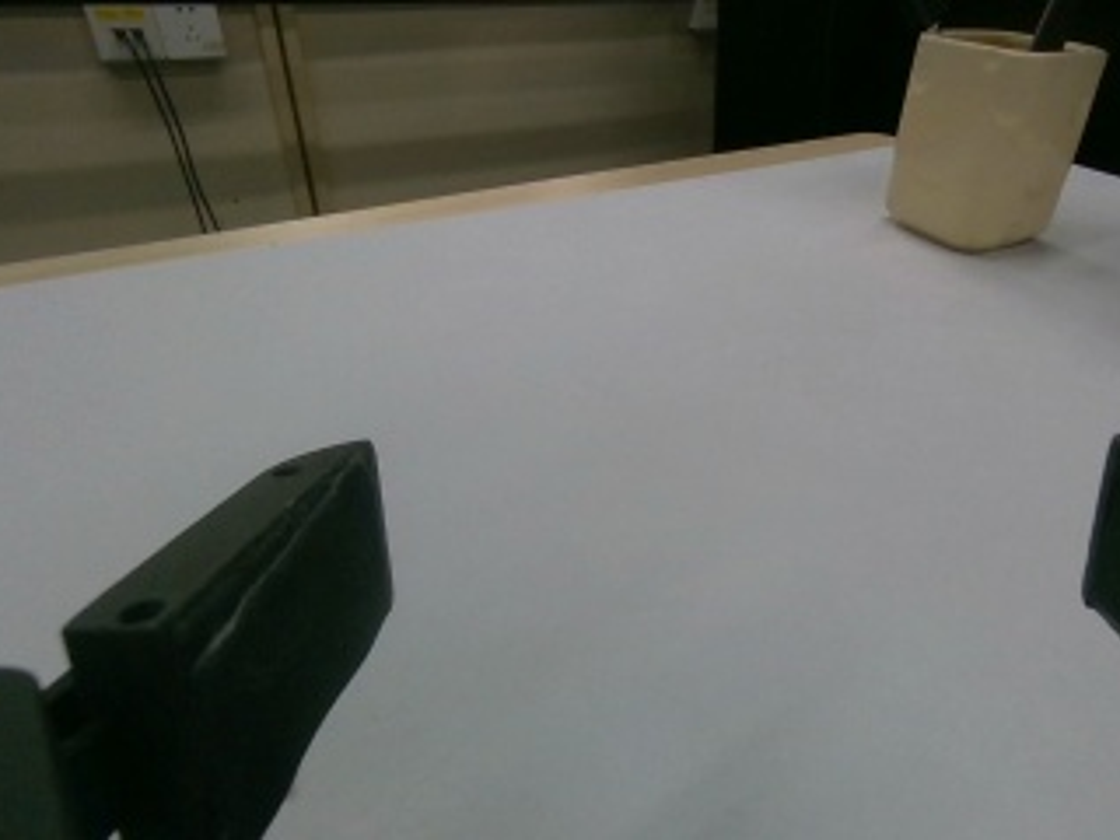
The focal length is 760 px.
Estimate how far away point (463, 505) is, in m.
0.24
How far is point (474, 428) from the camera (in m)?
0.27
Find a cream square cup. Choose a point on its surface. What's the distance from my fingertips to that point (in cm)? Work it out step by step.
Where the fingertips would meet: pixel (727, 471), depth ≈ 11.4 cm
Cream square cup: pixel (999, 99), depth ≈ 39.5 cm
Ahead = object depth - fingertip depth = 39.5 - 11.4 = 28.1 cm
Right of the fingertips ≈ 16.6 cm
Down from the fingertips ≈ -17.5 cm
Total distance = √(ahead² + right² + down²) = √(28.1² + 16.6² + (-17.5)²) = 37.0 cm
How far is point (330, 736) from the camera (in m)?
0.17
